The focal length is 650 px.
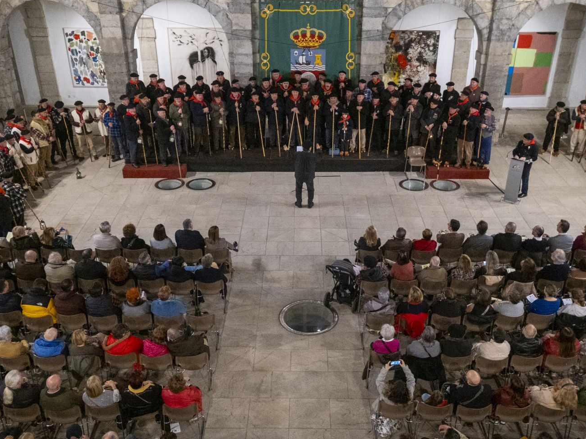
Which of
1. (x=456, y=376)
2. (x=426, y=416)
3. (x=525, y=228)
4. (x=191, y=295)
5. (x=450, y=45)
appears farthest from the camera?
(x=450, y=45)

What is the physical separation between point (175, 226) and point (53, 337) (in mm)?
5320

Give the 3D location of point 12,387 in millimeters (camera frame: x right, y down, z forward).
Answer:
(-3276, 1971, 7548)

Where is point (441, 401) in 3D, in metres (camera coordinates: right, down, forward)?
(1.75, 2.15, 7.52)

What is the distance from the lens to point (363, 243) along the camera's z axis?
10711 millimetres

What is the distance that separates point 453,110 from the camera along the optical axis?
14845 mm

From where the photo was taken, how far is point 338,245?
12.5 meters

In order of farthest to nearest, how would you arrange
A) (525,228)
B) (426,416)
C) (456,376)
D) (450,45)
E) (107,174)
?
1. (450,45)
2. (107,174)
3. (525,228)
4. (456,376)
5. (426,416)

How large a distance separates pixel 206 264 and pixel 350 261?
273cm

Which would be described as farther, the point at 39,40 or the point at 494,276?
the point at 39,40

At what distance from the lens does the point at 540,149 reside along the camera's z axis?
17.3m

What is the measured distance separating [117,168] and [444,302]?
10056 mm

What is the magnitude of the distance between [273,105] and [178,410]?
31.8 ft

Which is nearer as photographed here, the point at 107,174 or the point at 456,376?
the point at 456,376

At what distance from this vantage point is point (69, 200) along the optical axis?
14.6 metres

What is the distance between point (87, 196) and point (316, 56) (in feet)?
23.0

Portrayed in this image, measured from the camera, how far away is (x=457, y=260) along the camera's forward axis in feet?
35.5

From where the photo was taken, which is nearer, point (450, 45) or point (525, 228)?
point (525, 228)

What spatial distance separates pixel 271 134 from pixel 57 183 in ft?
17.5

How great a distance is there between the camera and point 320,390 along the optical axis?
8943 millimetres

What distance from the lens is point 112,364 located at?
855cm

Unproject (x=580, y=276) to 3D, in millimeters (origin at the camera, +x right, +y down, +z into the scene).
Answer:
(4419, 885, 9836)

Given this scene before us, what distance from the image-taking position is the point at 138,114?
15142mm
